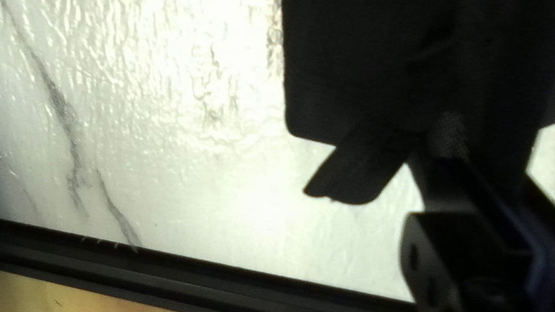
**Question:** What's the distance from my viewpoint to the spot at pixel (412, 190) (cm)?
**Answer:** 25.2 cm

**Question:** What's the distance from my viewpoint to the spot at pixel (307, 288) (cm)?
**Answer:** 29.0 cm

**Question:** What's the distance from my viewpoint to the spot at pixel (505, 311) (cm)?
**Answer:** 10.9 cm

**Question:** What's the distance from my viewpoint to the spot at pixel (183, 43) (cm)?
**Answer:** 24.4 cm

**Question:** What's the distance from my viewpoint to the spot at pixel (458, 270) (cm)?
**Answer:** 12.3 cm

**Question:** What's the distance from my viewpoint to the spot at pixel (220, 158) (cm)?
**Answer:** 26.6 cm

**Question:** What's the range from the camera to the spot at pixel (409, 10) (cm)?
**Answer:** 20.6 cm

